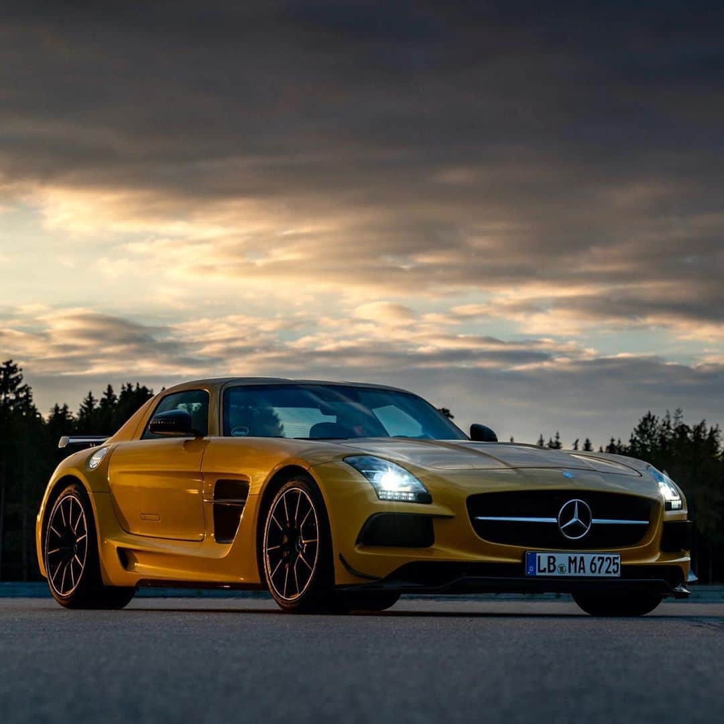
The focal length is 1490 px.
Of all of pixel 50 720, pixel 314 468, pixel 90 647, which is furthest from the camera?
pixel 314 468

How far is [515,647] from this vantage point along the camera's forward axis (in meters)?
6.12

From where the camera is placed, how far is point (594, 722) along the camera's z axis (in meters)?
3.84

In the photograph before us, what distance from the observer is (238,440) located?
9891 millimetres

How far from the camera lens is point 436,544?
29.0ft

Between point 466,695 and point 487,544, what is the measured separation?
15.1 ft

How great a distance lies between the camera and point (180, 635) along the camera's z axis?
6727 millimetres

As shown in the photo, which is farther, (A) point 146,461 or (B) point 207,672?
(A) point 146,461

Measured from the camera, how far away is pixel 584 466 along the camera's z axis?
31.7 ft

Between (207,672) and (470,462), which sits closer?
(207,672)

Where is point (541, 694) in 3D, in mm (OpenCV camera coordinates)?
(535, 988, 4434)

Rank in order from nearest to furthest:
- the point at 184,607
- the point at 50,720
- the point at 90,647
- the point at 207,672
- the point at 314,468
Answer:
the point at 50,720 < the point at 207,672 < the point at 90,647 < the point at 314,468 < the point at 184,607

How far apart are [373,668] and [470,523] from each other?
3.81 m

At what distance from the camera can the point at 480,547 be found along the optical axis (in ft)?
29.3

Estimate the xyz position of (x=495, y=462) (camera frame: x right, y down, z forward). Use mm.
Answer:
(835, 633, 9359)

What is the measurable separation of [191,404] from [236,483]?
1.47 metres

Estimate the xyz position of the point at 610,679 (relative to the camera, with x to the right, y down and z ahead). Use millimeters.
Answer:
(813, 1039, 4879)

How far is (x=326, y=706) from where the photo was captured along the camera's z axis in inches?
162

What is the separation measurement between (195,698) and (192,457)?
586 centimetres

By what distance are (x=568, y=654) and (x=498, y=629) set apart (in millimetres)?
1621

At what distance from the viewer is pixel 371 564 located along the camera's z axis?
873cm

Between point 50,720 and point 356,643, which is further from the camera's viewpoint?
point 356,643

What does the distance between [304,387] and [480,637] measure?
14.0 ft
